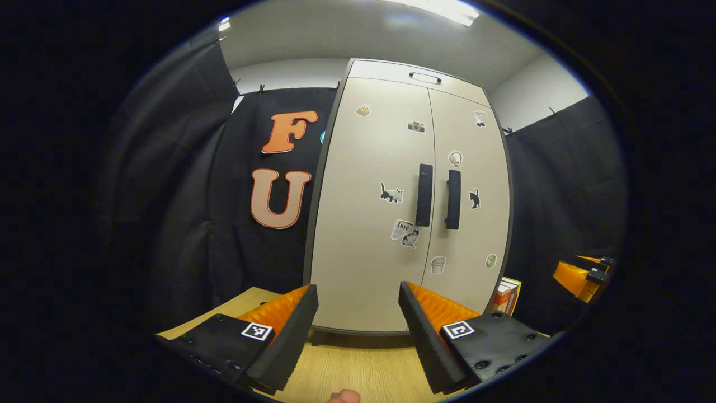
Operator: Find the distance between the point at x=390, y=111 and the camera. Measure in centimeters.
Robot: Looks like 40.5 centimeters.
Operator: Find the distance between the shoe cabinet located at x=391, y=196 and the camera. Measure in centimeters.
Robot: Looks like 38.6 centimeters.
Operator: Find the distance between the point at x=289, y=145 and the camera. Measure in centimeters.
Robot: Looks like 83.4 centimeters.
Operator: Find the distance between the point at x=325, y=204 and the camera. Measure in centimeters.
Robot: Looks like 38.5 centimeters.
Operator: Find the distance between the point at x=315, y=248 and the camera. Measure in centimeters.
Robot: Looks like 38.1 centimeters.
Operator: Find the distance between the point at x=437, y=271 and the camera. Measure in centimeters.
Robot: Looks like 38.2 centimeters.
